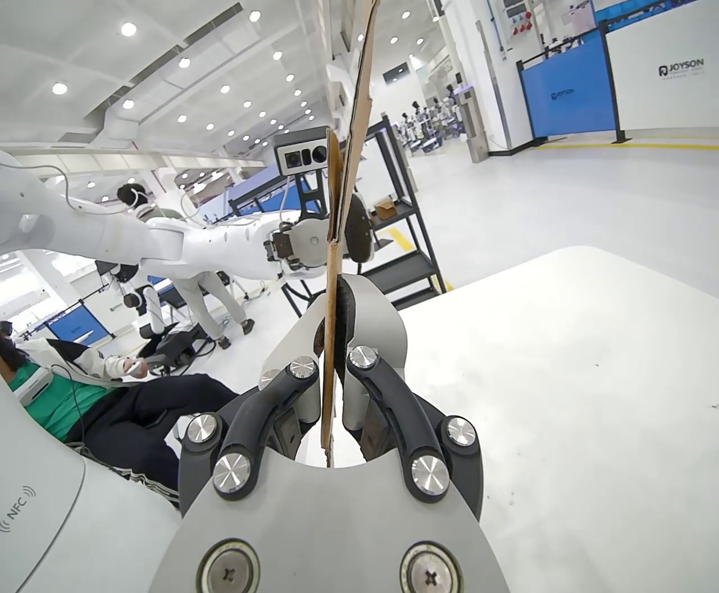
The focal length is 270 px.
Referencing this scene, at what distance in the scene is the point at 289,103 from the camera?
5.363 metres

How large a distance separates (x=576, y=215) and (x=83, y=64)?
17.642 ft

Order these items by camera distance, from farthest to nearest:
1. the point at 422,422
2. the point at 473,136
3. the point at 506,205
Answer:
the point at 473,136
the point at 506,205
the point at 422,422

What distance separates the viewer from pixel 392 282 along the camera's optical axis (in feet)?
4.698

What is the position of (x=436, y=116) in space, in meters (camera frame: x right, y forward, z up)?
(1.735, 4.878, 3.303)

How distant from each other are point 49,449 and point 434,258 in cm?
139.1

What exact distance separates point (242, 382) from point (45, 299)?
3696 mm

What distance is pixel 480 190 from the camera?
3.243m

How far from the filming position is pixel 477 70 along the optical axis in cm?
332.8

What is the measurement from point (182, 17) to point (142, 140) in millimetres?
2551

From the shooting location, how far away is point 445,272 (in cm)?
208.9

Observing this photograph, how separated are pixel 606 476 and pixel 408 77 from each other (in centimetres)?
634.1

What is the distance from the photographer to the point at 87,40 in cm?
268.4

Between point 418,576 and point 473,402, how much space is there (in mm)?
360

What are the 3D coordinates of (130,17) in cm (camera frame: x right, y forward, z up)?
(-236.3, 271.7, 311.4)

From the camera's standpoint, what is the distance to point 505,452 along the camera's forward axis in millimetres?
287

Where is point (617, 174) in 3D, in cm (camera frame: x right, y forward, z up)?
(232.5, 207.0, 101.0)

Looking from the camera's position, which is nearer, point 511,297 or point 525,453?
point 525,453

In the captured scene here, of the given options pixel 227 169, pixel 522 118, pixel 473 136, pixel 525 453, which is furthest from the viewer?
pixel 227 169

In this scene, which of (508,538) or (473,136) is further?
(473,136)

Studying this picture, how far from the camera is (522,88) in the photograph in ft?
10.752

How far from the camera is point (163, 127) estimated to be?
16.392 ft
